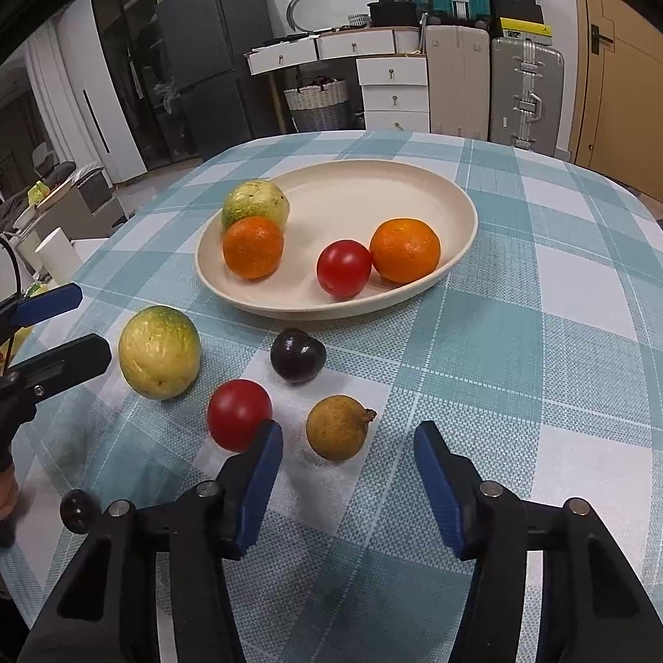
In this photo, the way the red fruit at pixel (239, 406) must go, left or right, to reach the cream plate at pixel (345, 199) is right.
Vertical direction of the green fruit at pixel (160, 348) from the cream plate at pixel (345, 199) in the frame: down
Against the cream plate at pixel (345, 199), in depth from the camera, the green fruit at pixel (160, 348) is closer.
